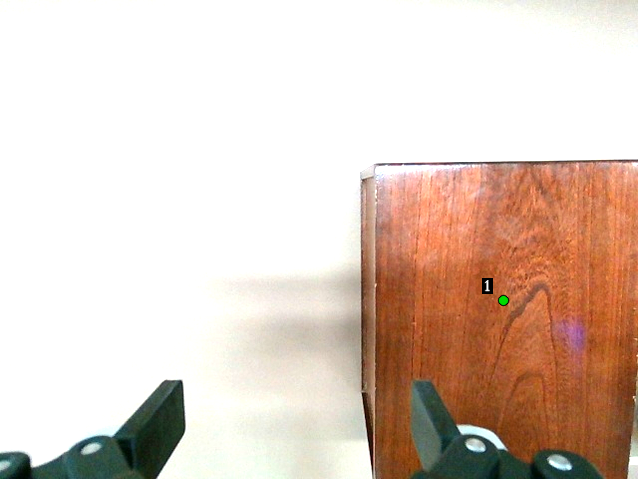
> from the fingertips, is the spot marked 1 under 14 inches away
Yes.
